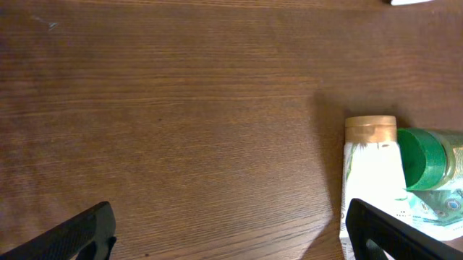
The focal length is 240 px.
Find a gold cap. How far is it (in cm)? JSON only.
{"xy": [370, 128], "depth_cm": 23.9}
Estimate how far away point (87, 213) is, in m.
0.080
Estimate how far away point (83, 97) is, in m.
0.223
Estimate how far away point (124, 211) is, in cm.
22.4
